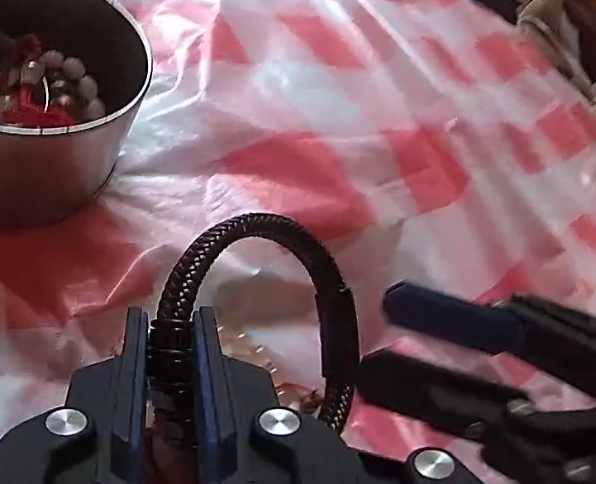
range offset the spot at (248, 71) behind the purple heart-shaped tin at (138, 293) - Not in this picture
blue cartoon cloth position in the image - Not found
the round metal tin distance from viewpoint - 5 inches
